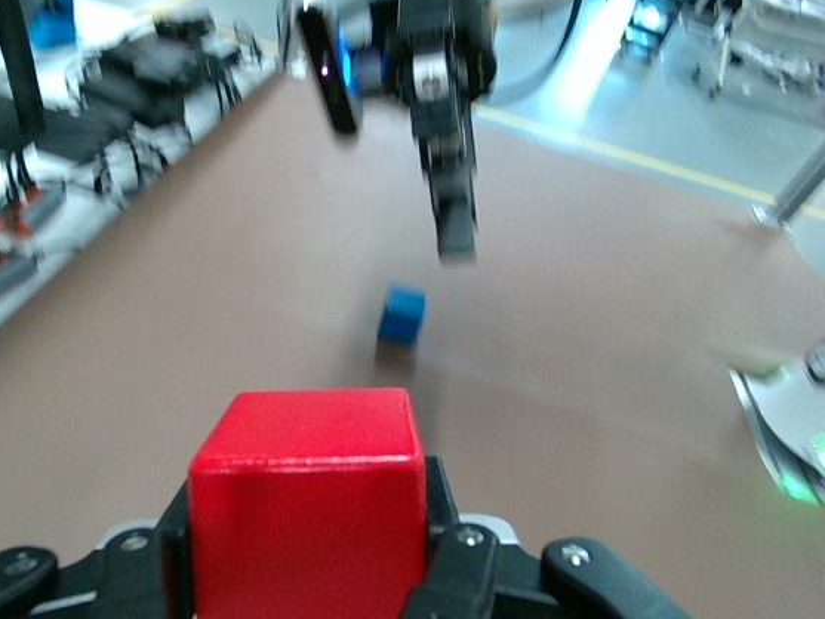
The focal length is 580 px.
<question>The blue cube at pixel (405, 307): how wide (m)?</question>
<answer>0.046 m.</answer>
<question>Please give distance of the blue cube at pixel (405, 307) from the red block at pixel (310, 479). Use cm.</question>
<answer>59.8 cm.</answer>
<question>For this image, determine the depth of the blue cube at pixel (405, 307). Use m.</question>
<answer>0.713 m.</answer>
